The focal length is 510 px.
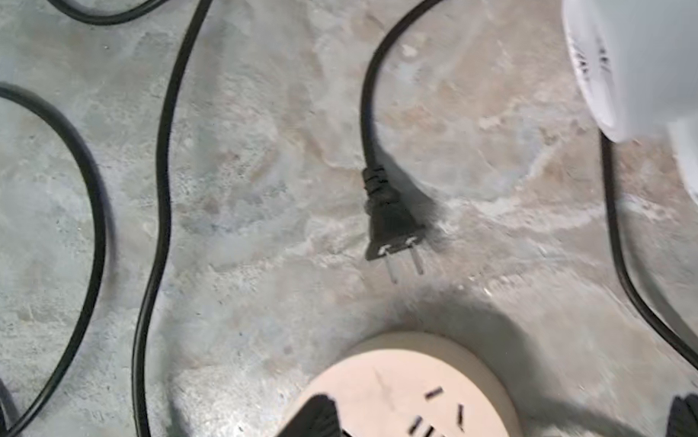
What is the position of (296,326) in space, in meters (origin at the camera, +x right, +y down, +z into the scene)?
(-0.022, 0.048, 0.283)

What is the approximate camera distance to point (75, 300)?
32.3cm

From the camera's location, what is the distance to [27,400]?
1.087 ft

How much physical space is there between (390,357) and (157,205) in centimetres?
15.0

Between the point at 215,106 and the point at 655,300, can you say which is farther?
the point at 215,106

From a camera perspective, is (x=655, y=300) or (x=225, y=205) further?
(x=225, y=205)

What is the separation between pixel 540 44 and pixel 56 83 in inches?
10.40

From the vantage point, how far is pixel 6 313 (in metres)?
0.336

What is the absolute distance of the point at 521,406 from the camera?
24.5 centimetres

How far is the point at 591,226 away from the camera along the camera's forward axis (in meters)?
0.232

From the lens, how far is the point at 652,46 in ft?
0.532

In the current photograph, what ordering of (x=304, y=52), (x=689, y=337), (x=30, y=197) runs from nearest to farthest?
(x=689, y=337) → (x=304, y=52) → (x=30, y=197)

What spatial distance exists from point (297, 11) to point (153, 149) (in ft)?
0.335

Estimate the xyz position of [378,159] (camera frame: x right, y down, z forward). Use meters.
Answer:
(0.017, -0.029, 0.268)

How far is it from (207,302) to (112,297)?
0.169 ft

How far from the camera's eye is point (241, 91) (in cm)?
29.3

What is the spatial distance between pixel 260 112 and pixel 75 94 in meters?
0.105

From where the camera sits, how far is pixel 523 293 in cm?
24.4

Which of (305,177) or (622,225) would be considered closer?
(622,225)

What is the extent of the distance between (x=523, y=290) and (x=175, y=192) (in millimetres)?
187

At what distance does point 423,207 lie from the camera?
0.260 m

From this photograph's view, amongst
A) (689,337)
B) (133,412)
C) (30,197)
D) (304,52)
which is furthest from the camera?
(30,197)

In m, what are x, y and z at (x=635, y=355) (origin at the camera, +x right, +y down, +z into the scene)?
(0.133, 0.062, 0.226)
